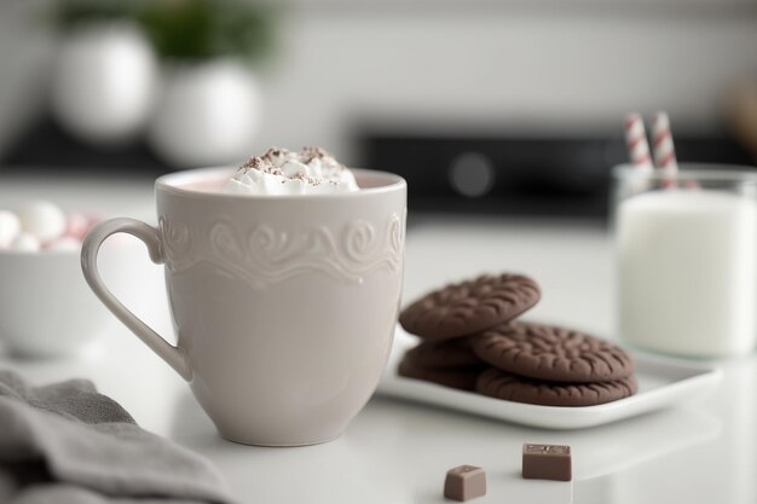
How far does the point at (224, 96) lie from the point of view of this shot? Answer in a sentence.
The point at (224, 96) lies at roughly 1742 millimetres from the camera.

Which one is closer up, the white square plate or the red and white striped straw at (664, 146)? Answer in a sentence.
Of the two, the white square plate and the red and white striped straw at (664, 146), the one nearest the camera is the white square plate.

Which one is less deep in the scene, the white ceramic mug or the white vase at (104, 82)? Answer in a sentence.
Of the white ceramic mug and the white vase at (104, 82), the one in front from the camera's view is the white ceramic mug.

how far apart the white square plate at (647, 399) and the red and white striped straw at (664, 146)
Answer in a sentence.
From the white square plate at (647, 399) to the red and white striped straw at (664, 146) it is 186 millimetres.

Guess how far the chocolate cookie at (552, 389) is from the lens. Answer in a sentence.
In camera coordinates, the chocolate cookie at (552, 389) has a depth of 635 millimetres.

